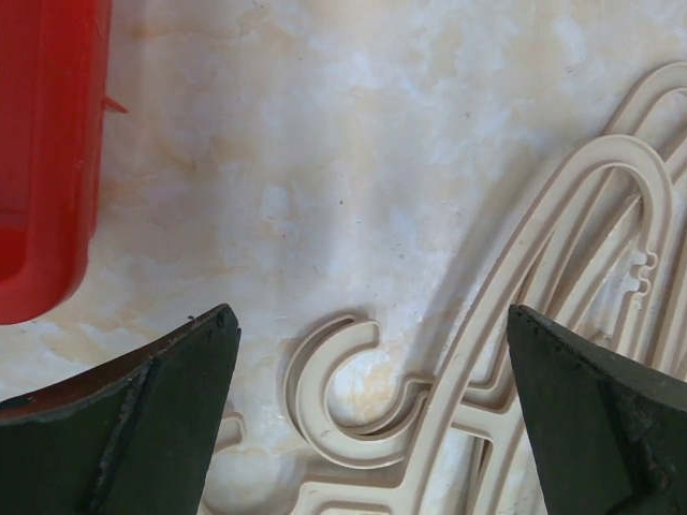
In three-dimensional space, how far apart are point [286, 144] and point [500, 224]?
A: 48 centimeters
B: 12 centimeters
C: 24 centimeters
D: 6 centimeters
B
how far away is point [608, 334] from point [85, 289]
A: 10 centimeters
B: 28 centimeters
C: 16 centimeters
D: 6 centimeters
B
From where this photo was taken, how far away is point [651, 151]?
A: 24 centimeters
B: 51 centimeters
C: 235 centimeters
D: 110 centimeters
A
